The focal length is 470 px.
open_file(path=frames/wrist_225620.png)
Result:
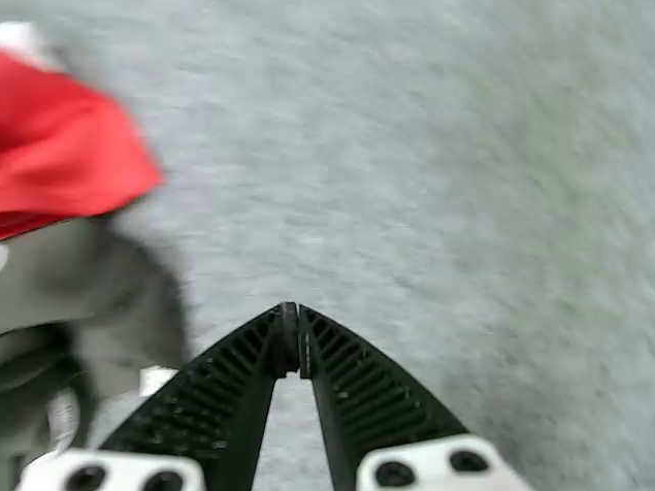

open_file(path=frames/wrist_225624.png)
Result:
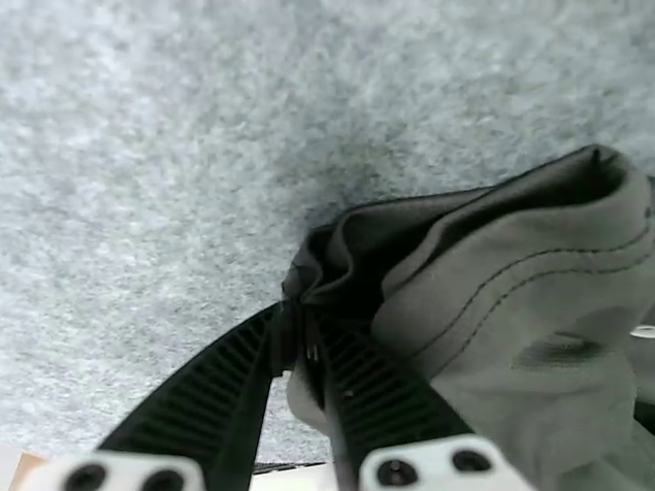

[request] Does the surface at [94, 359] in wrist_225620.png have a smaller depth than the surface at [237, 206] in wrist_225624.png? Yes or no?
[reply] no
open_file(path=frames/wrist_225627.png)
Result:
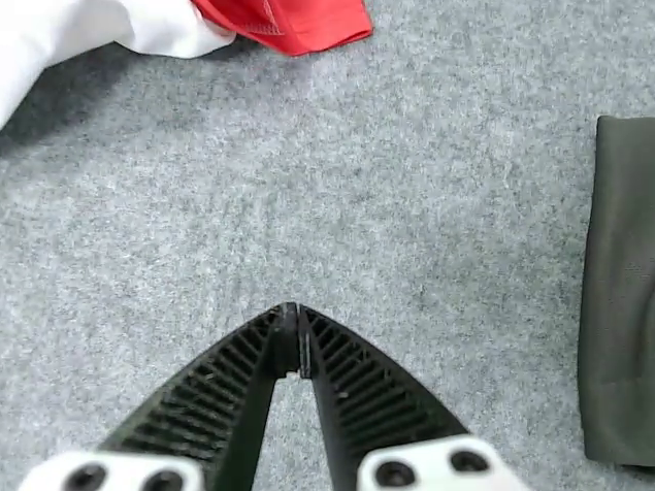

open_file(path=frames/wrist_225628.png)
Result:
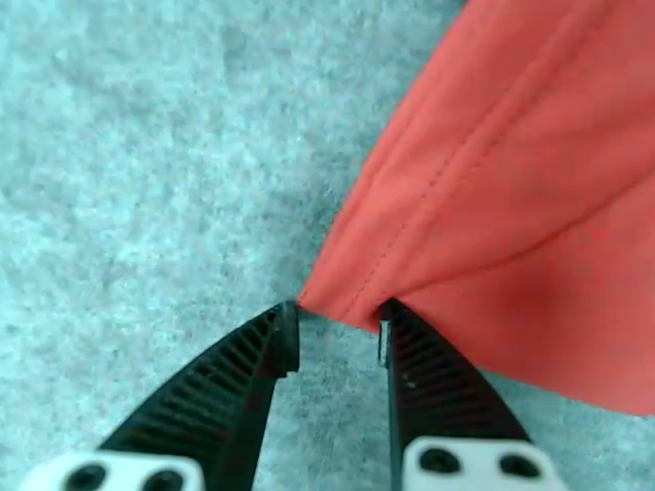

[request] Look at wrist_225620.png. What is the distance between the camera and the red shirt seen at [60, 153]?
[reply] roughly 26.2 cm
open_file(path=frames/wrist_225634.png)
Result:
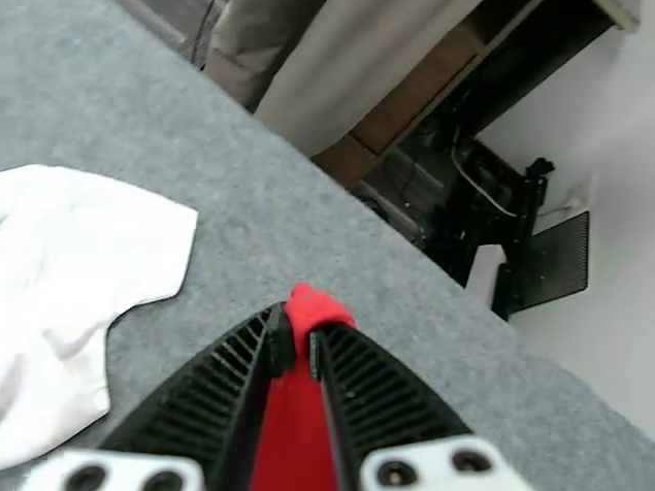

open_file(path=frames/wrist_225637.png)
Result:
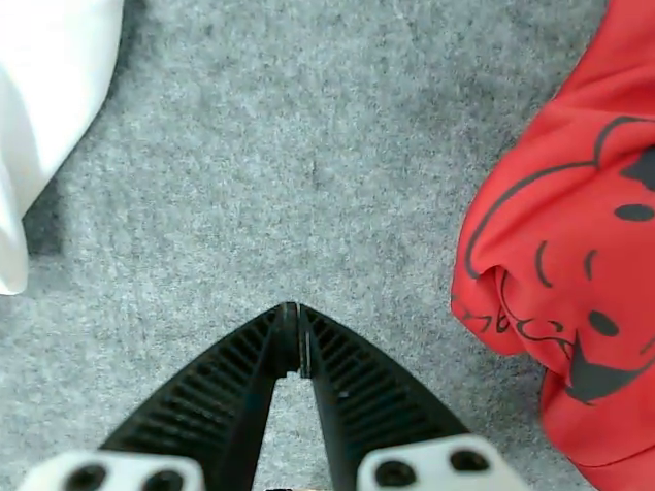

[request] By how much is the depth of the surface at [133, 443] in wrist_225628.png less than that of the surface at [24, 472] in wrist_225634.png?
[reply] 19.6 cm
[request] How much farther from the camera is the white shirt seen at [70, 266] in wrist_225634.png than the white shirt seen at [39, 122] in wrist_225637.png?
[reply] 15.3 cm
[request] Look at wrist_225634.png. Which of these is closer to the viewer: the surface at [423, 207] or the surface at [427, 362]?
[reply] the surface at [427, 362]
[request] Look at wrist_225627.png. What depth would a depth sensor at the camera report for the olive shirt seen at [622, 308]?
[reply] roughly 22.0 cm
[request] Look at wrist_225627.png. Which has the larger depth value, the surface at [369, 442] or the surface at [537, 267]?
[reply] the surface at [537, 267]
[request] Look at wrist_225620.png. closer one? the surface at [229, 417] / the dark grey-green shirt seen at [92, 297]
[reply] the surface at [229, 417]
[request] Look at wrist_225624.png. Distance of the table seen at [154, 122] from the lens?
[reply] roughly 9.7 cm
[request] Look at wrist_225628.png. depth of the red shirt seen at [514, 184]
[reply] roughly 11.9 cm
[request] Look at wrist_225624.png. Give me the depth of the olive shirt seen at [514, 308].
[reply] roughly 12.3 cm
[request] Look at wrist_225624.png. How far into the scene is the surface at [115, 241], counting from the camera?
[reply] roughly 12.2 cm
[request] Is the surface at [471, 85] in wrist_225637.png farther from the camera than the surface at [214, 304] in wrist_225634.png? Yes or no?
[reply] no
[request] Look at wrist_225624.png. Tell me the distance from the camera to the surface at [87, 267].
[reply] roughly 12.9 cm
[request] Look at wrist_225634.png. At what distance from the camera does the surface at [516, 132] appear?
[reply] roughly 151.2 cm
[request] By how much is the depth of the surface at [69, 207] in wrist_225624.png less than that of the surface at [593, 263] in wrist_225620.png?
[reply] 14.5 cm
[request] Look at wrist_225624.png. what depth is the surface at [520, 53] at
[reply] roughly 9.1 cm
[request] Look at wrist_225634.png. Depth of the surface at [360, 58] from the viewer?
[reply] roughly 63.2 cm
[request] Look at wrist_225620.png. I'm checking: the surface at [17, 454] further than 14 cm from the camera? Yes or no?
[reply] yes
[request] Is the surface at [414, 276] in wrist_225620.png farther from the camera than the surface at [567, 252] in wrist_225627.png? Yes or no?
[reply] yes
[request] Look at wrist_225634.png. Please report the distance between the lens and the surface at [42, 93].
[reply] roughly 41.2 cm
